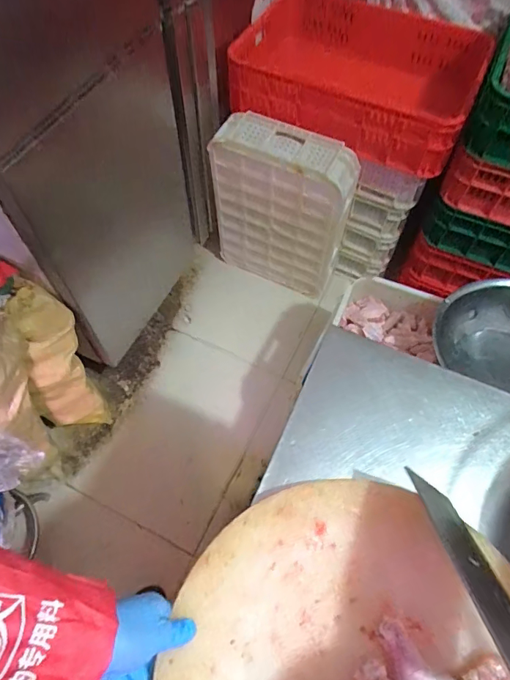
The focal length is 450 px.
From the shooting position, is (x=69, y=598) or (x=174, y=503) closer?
(x=69, y=598)

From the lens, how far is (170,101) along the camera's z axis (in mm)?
1151

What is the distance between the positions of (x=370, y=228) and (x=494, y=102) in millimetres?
528

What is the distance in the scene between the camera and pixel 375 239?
4.904ft

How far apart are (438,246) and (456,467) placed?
0.96 meters

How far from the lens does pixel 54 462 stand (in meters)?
1.24

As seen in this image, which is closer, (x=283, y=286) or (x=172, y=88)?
(x=172, y=88)

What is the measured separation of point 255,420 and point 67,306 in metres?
0.68

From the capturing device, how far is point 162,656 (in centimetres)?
44.6

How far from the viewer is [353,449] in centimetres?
58.2

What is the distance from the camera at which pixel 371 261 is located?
155.8cm

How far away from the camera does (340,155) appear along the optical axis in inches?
47.19

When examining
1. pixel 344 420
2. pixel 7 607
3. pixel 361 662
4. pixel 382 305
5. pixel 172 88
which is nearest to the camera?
pixel 7 607

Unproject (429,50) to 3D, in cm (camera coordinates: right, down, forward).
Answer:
(51.1, -85.2, 132.5)

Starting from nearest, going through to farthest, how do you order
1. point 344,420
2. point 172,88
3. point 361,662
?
1. point 361,662
2. point 344,420
3. point 172,88

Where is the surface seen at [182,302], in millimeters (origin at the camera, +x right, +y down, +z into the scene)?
(-265, -136, 1654)

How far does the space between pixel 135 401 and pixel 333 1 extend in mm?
1491

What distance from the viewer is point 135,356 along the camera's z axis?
1530 mm

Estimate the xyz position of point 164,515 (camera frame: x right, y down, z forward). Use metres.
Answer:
(-0.267, 0.518, 1.329)

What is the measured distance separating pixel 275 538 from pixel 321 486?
8.0 centimetres

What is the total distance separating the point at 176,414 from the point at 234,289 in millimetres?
504

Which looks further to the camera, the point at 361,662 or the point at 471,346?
the point at 471,346

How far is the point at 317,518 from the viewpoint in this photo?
514 millimetres
